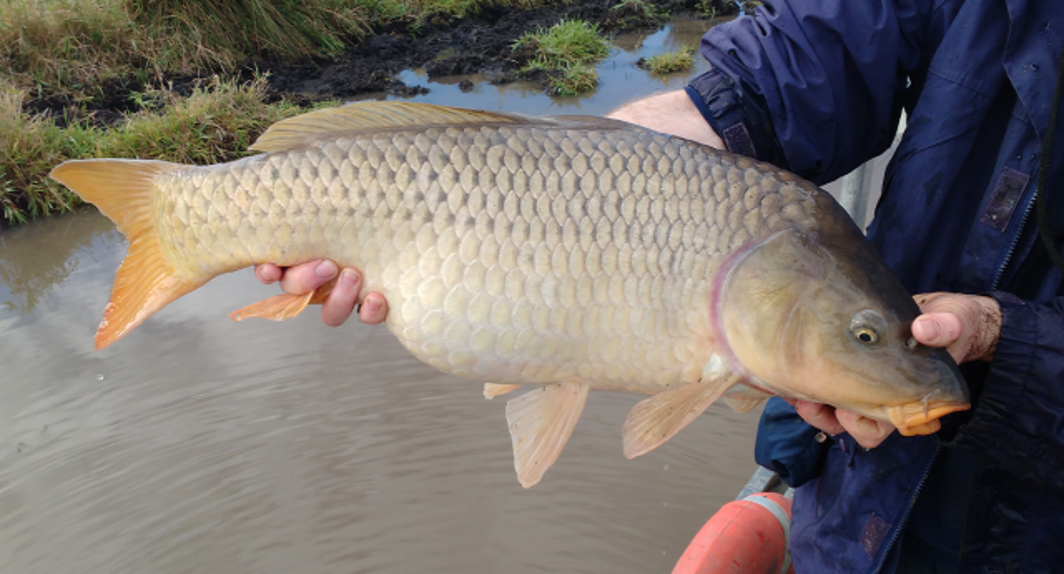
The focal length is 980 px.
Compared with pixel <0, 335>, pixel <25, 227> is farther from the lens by 0.4 m.
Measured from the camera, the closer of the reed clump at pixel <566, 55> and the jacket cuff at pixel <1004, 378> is the jacket cuff.
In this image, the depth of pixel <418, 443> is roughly 1.5 m.
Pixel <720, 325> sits 0.8 m from the camera.
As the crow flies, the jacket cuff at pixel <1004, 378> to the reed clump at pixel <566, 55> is 2.8 m.
